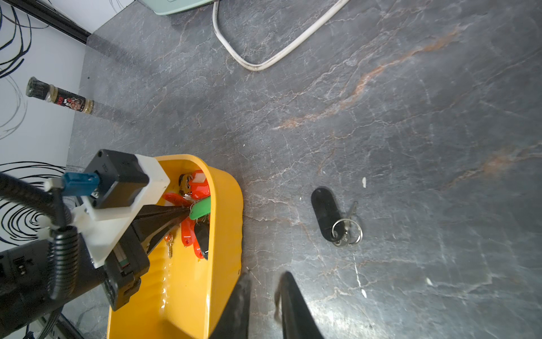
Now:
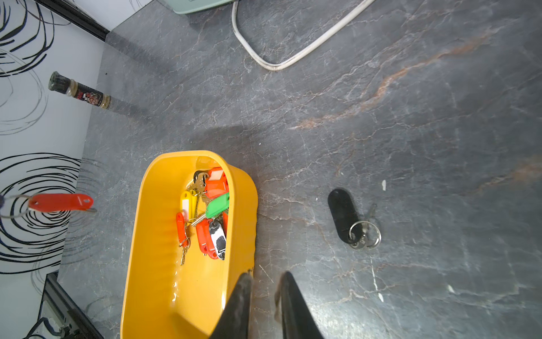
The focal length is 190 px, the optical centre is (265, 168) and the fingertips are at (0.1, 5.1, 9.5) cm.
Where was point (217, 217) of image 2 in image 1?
[202, 219]
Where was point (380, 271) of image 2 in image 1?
[363, 267]
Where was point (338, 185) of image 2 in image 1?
[320, 184]
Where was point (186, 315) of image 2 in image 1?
[175, 321]
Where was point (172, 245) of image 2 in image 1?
[160, 252]
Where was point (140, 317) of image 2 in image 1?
[128, 327]
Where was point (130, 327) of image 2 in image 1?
[117, 337]
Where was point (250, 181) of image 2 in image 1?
[235, 183]
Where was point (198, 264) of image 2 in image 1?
[187, 268]
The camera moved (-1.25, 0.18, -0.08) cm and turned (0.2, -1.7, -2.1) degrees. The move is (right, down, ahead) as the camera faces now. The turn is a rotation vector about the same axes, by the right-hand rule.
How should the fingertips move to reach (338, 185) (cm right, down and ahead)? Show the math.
Same point in image 1: (320, 184)
Lens distortion: small
Corrected for the turn = (320, 184) rotated by (-0.2, 1.7, 2.1) degrees = (326, 187)
Parallax in x = 326 - 338 = -12 px
Pixels from centre = 326 - 265 = 61 px
Depth = (focal length * move right - pixels from centre * move ahead) / parallax = (190 * (-1.25) - 61 * (-0.08)) / (-12) = (-237.5 - (-4.88)) / (-12) = -232.62 / (-12) = 19.4 cm
Right of the camera = (x - centre x) * depth / focal length = (338 - 265) * 19.4 / 190 = 7.5 cm
Down from the camera = (y - centre y) * depth / focal length = (185 - 168) * 19.4 / 190 = 1.7 cm
Offset = (right, down, depth) - fingertips = (7.5, 1.7, 19.4) - (0.1, 5.1, 9.5) = (7.4, -3.4, 9.9) cm
If I closed now, would that point be between the fingertips? no
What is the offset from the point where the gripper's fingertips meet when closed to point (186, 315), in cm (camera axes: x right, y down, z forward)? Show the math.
Same point in image 1: (175, 321)
Lens distortion: small, but non-square pixels can throw off triangulation
Depth: about 27.1 cm
Right of the camera: about -11.3 cm
Down from the camera: about 19.6 cm
Offset = (right, down, depth) - fingertips = (-11.3, 19.6, 27.1) - (0.1, 5.1, 9.5) = (-11.4, 14.5, 17.6) cm
If I closed now, would that point be between the fingertips? no
